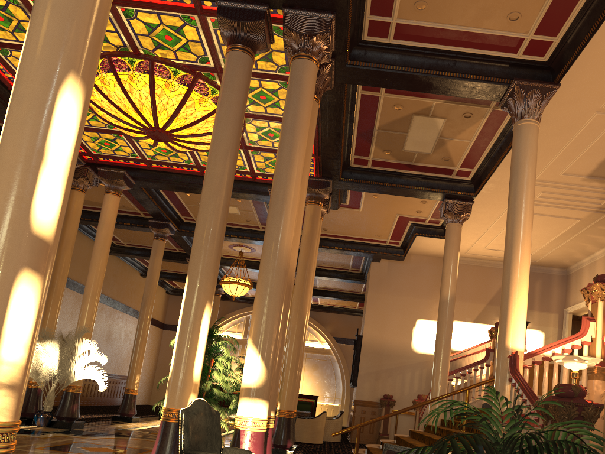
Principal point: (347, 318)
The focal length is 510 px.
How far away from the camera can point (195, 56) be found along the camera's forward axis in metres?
7.94

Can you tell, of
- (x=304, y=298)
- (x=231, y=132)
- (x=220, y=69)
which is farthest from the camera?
(x=304, y=298)

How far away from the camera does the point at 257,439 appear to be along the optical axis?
5674 mm

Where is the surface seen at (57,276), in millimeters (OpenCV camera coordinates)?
(-6442, -949, 11549)

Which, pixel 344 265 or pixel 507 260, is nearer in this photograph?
pixel 507 260

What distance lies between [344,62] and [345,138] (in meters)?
2.46

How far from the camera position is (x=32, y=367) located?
11.2 meters

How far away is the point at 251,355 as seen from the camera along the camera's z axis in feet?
19.1

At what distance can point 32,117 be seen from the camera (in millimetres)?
2532

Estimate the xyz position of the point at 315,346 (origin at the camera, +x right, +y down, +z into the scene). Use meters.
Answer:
(-1.45, 1.49, 27.75)

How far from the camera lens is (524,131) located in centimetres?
723

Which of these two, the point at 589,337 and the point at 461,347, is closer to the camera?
the point at 589,337

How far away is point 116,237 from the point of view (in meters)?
18.7

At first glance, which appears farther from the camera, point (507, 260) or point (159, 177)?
point (159, 177)

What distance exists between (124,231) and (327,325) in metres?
12.7

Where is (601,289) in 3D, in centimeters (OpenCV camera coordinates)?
(344, -39, 684)

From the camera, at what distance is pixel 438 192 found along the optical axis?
1119 centimetres

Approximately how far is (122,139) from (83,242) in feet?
27.9

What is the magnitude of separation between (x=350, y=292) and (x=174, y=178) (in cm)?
1216

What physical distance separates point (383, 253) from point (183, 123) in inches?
330

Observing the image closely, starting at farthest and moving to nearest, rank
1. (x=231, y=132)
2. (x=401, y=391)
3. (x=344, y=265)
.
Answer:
(x=344, y=265)
(x=401, y=391)
(x=231, y=132)

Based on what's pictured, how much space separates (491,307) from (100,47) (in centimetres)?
1528

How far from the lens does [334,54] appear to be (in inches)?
280
